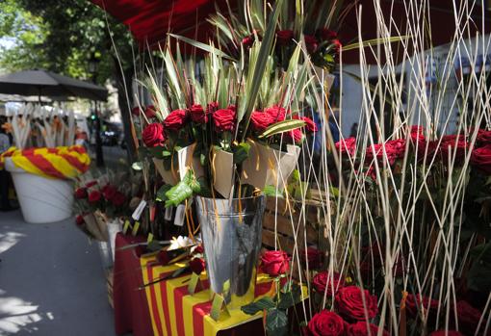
Is the ornamental grass blade near x=374, y=42 set back farther from the camera than the white plastic bucket near x=41, y=195? True or false?
false

What depth does the camera see the metal flower vase near x=232, y=245 at?
4.5 feet

How far from the camera would you say the red rose near x=355, y=303 is?
3.5 feet

Q: distance between the metal flower vase near x=232, y=245 and the ornamental grass blade near x=374, y=42?
2.7 feet

Not the pixel distance, the real one: how far is the white plastic bucket near x=41, y=195 from the red rose near x=355, y=303?
12.5 feet

Depth reading at the spot at x=254, y=244?
4.6 feet

